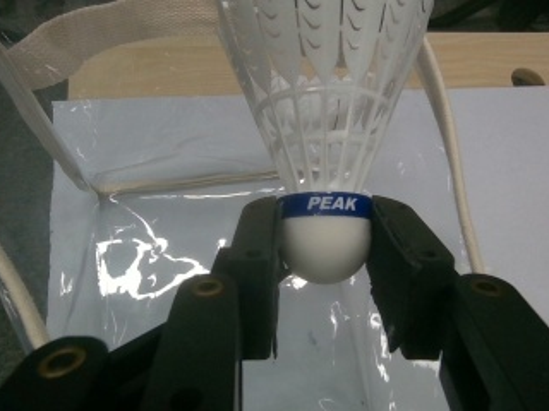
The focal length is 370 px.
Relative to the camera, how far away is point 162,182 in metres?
0.333

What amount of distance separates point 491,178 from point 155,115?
13.80 inches

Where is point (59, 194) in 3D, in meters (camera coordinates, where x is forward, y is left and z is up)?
(0.323, 0.184, 0.010)

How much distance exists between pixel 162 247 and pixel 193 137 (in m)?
0.107

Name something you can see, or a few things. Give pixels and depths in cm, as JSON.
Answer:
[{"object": "cork", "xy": [326, 252], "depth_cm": 8.9}]

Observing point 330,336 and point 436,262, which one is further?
point 330,336

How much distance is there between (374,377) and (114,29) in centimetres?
30.7

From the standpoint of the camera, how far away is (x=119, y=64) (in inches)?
15.05

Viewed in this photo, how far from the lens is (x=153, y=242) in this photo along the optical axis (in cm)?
32.1

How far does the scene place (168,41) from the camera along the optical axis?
40.2 cm

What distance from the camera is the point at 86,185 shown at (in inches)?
12.77

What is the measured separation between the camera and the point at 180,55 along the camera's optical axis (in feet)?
1.285

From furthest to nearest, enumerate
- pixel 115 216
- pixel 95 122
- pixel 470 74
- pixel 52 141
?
pixel 470 74
pixel 95 122
pixel 115 216
pixel 52 141

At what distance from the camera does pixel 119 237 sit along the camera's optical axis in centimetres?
31.8

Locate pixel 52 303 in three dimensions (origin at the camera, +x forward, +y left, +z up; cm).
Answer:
(29.7, 17.5, -7.8)

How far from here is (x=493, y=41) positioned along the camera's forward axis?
19.24 inches

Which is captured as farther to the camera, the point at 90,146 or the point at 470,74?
the point at 470,74
